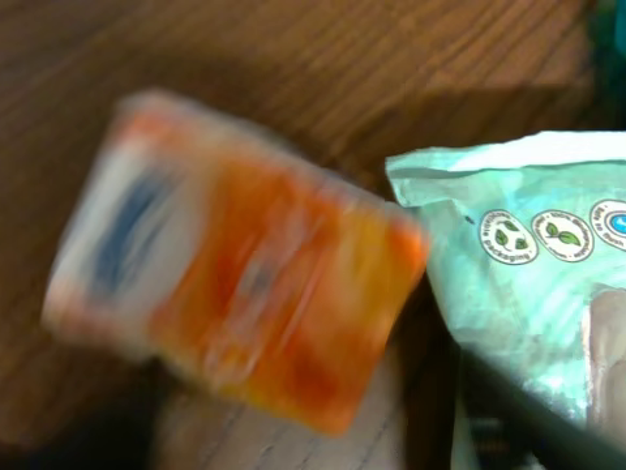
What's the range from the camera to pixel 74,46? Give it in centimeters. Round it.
~11 centimeters

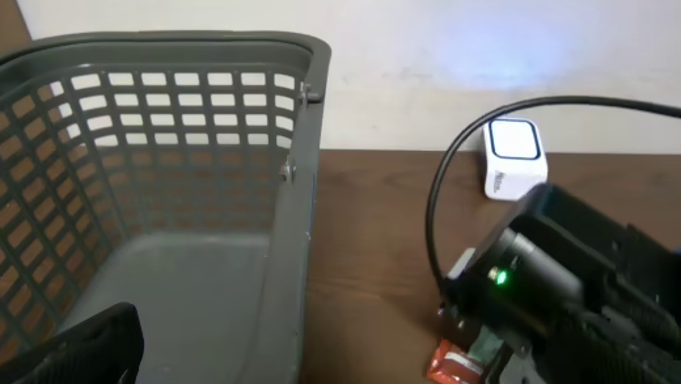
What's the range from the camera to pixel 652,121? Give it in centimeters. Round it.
~71 centimeters

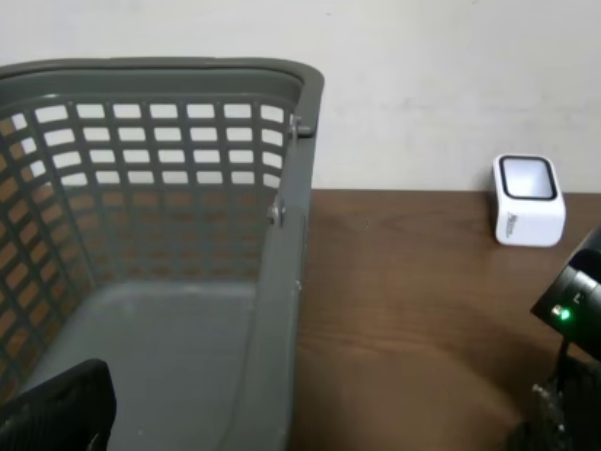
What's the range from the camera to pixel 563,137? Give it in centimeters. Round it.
~68 centimeters

